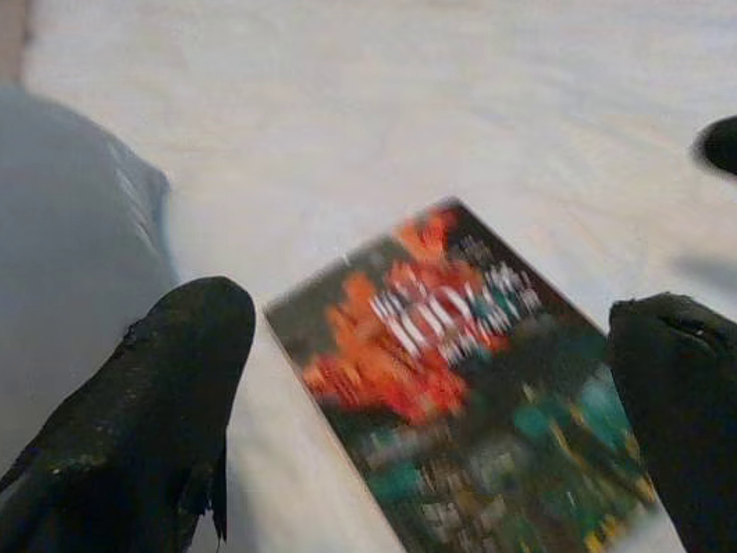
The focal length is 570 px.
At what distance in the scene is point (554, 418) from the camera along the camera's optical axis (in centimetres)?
28.0

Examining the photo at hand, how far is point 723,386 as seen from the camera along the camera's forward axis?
0.069 m

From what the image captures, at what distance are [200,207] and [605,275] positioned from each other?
0.292m

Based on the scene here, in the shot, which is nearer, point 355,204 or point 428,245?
point 428,245

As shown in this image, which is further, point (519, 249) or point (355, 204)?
point (355, 204)

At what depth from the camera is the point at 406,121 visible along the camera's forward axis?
0.473m

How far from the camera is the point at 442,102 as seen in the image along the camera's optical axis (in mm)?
484

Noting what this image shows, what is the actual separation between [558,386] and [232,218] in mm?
257

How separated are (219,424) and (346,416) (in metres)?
0.216

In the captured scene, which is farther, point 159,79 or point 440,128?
point 159,79

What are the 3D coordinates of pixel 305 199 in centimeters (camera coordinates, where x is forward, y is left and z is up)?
(42.5, 4.7, 5.7)

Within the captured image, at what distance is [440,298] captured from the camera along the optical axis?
336 millimetres

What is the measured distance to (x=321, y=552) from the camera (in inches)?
10.16

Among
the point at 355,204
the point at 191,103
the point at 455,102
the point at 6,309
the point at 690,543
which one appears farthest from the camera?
the point at 191,103

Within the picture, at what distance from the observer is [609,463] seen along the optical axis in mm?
263

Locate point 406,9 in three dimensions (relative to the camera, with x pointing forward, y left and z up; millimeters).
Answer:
(614, -42, 291)

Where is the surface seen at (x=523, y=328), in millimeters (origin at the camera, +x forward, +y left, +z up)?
(316, -87, -29)

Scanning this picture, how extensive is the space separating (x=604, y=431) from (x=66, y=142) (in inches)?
12.56

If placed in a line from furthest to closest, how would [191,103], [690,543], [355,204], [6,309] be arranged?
[191,103]
[355,204]
[6,309]
[690,543]

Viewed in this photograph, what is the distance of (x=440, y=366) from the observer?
30.8 centimetres

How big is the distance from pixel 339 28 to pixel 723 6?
375mm

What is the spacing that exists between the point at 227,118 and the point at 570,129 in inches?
11.72

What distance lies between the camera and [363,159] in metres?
0.447
